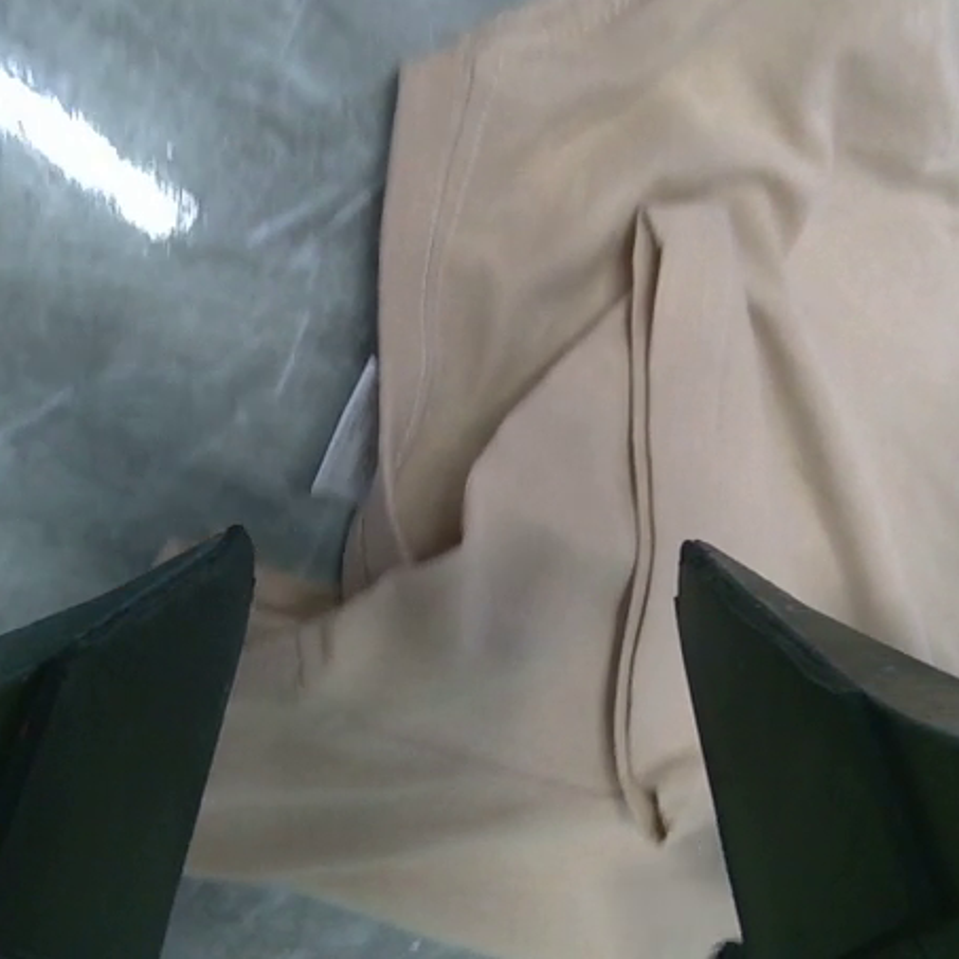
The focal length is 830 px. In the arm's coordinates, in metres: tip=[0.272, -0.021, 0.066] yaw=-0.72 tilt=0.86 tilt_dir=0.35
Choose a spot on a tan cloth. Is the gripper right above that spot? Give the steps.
Tan cloth: pixel (763, 259)
Going straight down, the gripper lands at: (355, 496)
Gap right in the image ≈ 0.119 m
Gap up in the image ≈ 0.061 m
Image right, in the arm's axes = (cos(yaw), sin(yaw)) = (cos(-0.72), sin(-0.72)) = (0.752, -0.659)
Image up, in the arm's axes = (-sin(yaw), cos(yaw)) = (0.659, 0.752)
Move = gap right * image right + gap up * image up = 0.119 * (0.752, -0.659) + 0.061 * (0.659, 0.752) = (0.130, -0.033) m
Goal = tip + move = (0.272, -0.021) + (0.130, -0.033) = (0.402, -0.054) m
Distance to move = sqrt(0.130^2 + (-0.033)^2) = 0.134 m
Lined up (within 0.02 m)? 0.134 >= 0.02, so no
